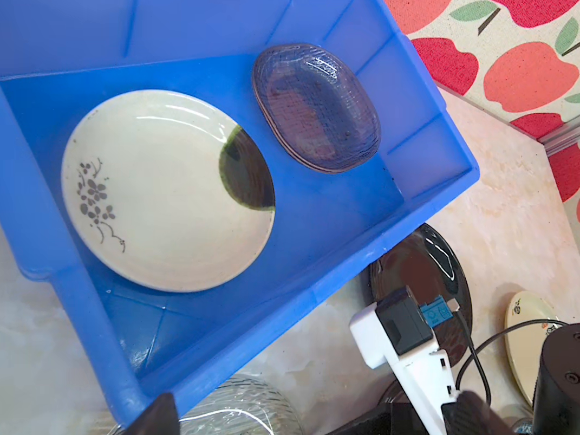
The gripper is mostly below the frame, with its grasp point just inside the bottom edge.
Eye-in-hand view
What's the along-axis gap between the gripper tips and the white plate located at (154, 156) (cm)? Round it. 21 centimeters
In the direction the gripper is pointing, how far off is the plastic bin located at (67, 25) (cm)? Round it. 21 centimeters
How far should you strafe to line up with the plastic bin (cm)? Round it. Left: 17 centimeters
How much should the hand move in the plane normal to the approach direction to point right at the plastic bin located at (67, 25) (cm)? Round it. Left: 17 centimeters; up: 8 centimeters
